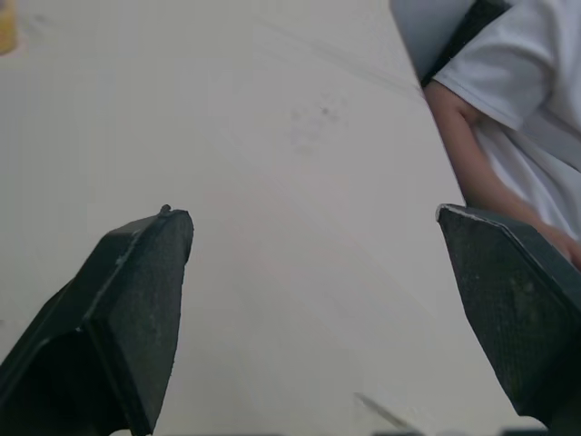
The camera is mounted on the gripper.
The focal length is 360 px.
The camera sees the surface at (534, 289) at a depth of 2.5 inches.
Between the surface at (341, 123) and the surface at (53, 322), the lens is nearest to the surface at (53, 322).
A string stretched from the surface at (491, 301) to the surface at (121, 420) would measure 3.0 inches.
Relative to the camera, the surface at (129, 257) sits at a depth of 2.5 inches.
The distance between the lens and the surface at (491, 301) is 2.9 inches.
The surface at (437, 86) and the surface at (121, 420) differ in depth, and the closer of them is the surface at (121, 420).
